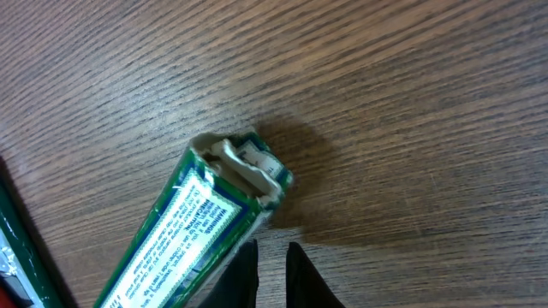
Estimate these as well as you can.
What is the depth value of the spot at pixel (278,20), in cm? 9.0 centimeters
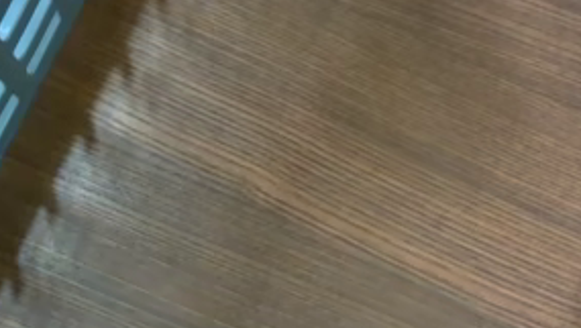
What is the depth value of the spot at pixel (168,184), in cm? 30.2 centimeters
